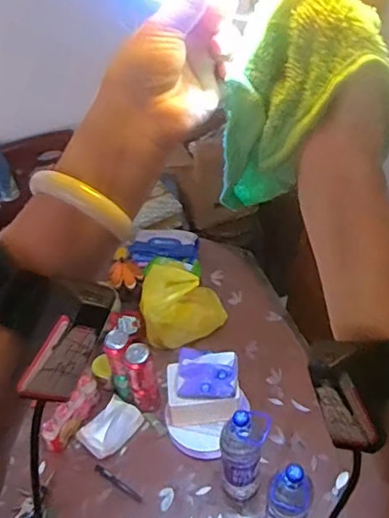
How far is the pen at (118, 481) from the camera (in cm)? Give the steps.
Edges: (95, 466), (142, 500)
Actual size across the view ≈ 13.6 cm
Size in pixels = √((142 − 95)² + (500 − 466)²) = 58 px
Focal length ≈ 500 px
Distance = focal length × actual size / size in pixels = 500 × 13.6 / 58 = 117.2 cm
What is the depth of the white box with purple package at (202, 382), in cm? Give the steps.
Edges: (194, 350), (194, 425)
Actual size across the view ≈ 18.3 cm
Size in pixels = 425 − 350 = 75 px
Distance = focal length × actual size / size in pixels = 500 × 18.3 / 75 = 122.0 cm
